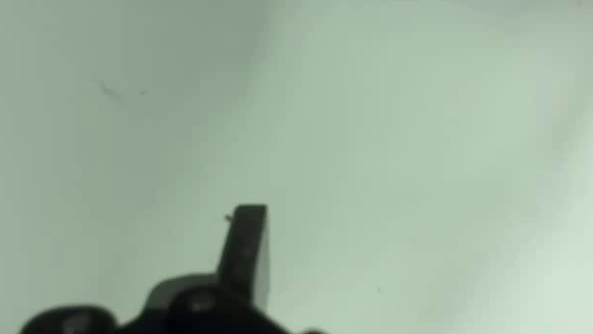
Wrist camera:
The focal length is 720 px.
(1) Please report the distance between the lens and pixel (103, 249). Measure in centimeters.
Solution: Its depth is about 23.7 cm.
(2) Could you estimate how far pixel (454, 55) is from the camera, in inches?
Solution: Roughly 8.1 in.
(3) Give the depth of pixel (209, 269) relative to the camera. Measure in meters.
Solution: 0.233 m from the camera.
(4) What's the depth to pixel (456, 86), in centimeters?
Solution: Depth: 20.8 cm.
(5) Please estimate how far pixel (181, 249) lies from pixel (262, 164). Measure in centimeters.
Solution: Close to 4.0 cm.
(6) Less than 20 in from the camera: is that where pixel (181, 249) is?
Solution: yes
